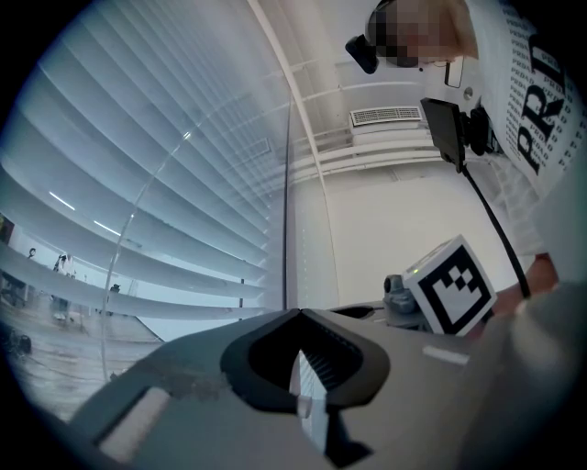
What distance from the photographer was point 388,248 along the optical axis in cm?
133.5

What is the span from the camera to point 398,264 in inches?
49.22

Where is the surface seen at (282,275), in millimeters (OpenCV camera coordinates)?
(-15, 50, 167)

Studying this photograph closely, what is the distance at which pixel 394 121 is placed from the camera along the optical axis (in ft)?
3.905

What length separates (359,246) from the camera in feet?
4.690

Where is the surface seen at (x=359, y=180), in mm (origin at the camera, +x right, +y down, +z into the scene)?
(867, -746, 1700)

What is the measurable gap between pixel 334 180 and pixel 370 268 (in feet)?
4.023

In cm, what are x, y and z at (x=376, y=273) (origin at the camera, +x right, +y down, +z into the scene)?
(84.5, 39.0, 128.7)

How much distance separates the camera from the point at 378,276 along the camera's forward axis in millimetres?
1271

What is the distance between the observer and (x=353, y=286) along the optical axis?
51.18 inches

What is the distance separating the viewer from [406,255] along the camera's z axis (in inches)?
49.41

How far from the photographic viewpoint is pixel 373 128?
1295 mm

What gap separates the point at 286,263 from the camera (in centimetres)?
17.5
